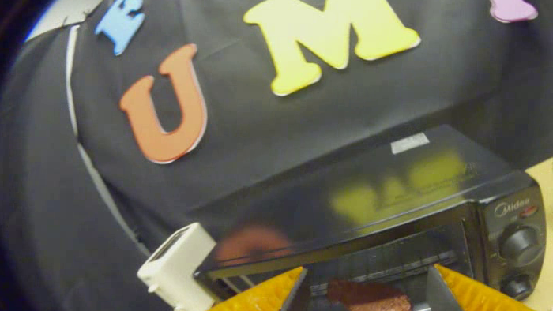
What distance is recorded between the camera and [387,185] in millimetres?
215

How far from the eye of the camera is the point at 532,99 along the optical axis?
360 mm

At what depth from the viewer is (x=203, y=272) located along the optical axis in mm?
228

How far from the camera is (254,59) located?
0.587 meters

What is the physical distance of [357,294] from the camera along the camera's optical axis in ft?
0.820

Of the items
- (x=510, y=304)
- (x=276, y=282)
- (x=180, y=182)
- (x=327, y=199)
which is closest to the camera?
(x=510, y=304)

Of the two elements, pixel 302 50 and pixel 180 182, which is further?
pixel 180 182

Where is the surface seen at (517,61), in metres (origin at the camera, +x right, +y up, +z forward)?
(0.537, 0.291, 0.358)

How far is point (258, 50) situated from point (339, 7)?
8.96 inches

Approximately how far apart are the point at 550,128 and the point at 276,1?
0.810m

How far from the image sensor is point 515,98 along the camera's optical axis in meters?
0.381

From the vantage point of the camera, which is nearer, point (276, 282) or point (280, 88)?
point (276, 282)

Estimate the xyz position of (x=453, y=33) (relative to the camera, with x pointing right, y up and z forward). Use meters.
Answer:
(0.370, 0.343, 0.417)

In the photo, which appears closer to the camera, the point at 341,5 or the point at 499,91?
the point at 499,91

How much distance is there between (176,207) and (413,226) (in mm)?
778

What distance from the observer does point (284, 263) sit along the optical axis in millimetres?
182

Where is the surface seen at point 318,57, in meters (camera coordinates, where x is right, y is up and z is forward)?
(0.082, 0.263, 0.551)

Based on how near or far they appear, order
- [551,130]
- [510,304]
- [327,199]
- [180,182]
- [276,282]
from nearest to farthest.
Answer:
1. [510,304]
2. [276,282]
3. [327,199]
4. [551,130]
5. [180,182]

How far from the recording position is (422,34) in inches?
17.72

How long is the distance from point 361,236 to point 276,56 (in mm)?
539

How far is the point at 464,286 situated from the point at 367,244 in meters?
0.079

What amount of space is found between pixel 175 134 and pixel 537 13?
3.580 feet

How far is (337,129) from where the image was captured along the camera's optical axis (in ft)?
1.843
